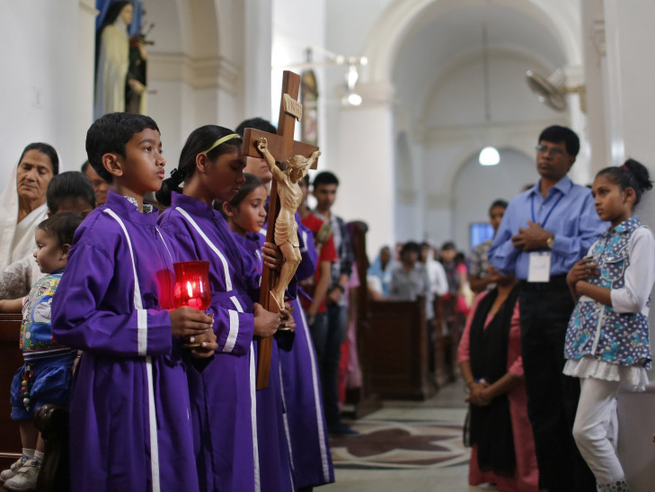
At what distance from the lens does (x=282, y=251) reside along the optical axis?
2.67m

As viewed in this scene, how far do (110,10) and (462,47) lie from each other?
48.9 ft

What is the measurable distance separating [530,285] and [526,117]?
728 inches

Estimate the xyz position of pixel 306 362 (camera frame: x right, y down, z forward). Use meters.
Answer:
(-0.10, 0.54, 3.52)

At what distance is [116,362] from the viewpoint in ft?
7.10

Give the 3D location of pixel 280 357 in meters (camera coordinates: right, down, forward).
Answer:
(-0.22, 0.51, 3.46)

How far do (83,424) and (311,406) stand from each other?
148cm

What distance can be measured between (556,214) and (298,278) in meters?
1.65

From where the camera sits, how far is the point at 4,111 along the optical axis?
4.37 metres

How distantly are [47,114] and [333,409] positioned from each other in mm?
3180

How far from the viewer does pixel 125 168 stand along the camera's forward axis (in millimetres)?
2361

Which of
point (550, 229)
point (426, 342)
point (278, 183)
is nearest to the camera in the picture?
point (278, 183)

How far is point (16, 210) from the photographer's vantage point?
3.92m

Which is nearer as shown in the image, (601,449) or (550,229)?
(601,449)

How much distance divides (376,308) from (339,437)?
278 cm

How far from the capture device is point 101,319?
2121mm

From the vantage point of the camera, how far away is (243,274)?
285 centimetres

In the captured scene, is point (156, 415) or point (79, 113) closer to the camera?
point (156, 415)

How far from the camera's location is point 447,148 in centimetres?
2206

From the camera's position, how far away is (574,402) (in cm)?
392

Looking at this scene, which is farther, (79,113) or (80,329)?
(79,113)

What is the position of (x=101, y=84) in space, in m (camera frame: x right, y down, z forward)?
(-2.05, -1.46, 6.82)

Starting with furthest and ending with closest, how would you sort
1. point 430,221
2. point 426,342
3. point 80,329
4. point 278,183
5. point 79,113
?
point 430,221
point 426,342
point 79,113
point 278,183
point 80,329
